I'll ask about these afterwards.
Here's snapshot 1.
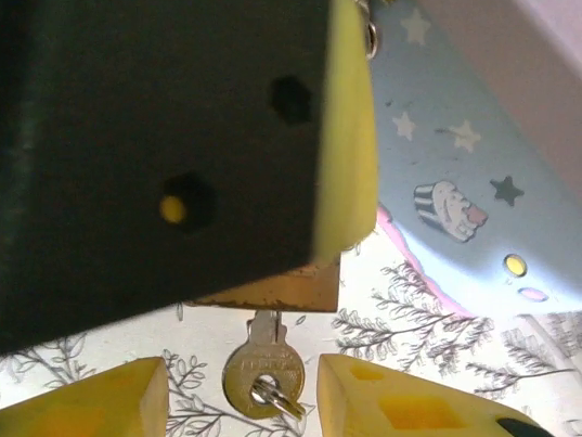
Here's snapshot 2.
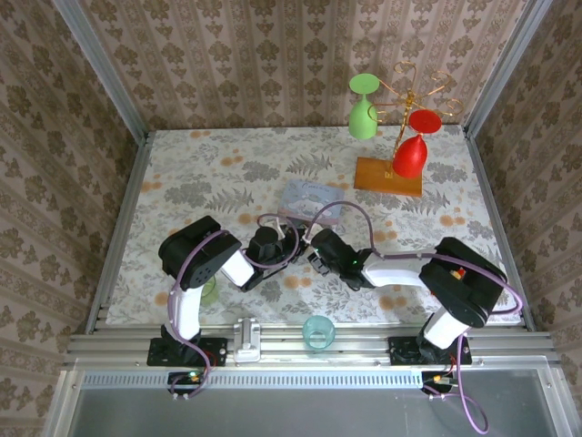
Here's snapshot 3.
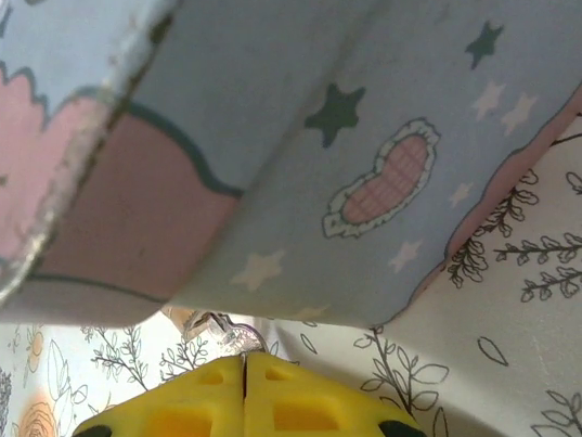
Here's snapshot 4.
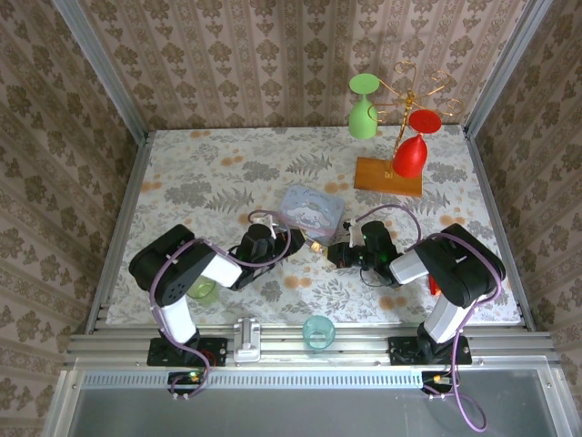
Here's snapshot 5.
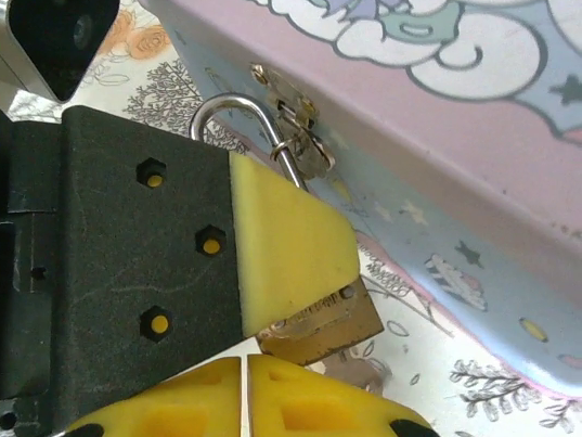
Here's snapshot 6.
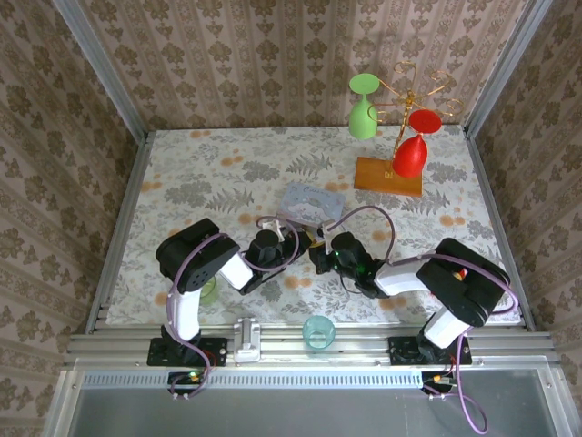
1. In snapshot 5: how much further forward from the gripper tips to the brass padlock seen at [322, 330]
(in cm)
~0.8 centimetres
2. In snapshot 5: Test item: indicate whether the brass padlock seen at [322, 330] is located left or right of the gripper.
right
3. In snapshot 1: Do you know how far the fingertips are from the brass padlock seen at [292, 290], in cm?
~3.1 centimetres
